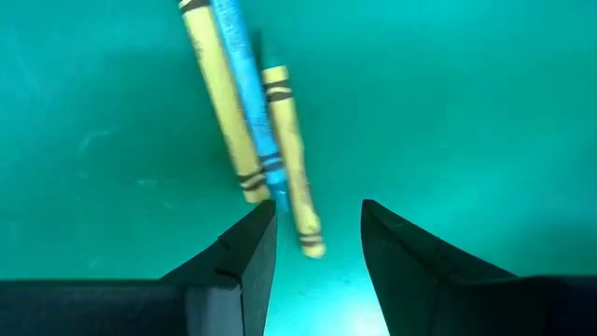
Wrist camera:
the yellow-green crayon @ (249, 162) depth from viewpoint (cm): 11.1
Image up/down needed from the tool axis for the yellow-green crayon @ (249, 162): up
